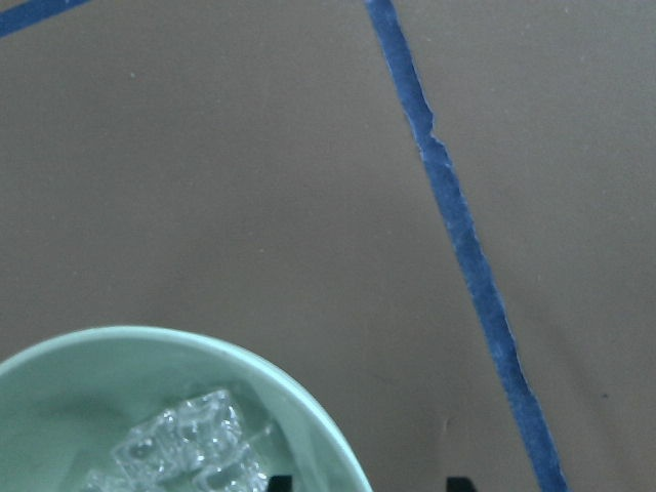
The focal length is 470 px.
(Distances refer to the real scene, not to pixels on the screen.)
**Question:** Give me the direct distance from the spot at pixel <365, 400> to the spot at pixel <412, 416>.
**Answer:** approximately 1.8 centimetres

**Question:** please estimate depth for the spot at pixel <260, 22>
**Answer:** approximately 18.1 centimetres

**Question:** Give me the range from the camera to the spot at pixel <316, 234>.
**Answer:** approximately 17.5 centimetres

**Question:** distance camera the spot at pixel <69, 38>
**Answer:** approximately 18.6 centimetres

**Question:** Distance between the spot at pixel <260, 22> and the spot at pixel <69, 38> please
**Answer:** approximately 7.7 centimetres

**Question:** depth from camera for the spot at pixel <127, 247>
**Answer:** approximately 18.0 centimetres

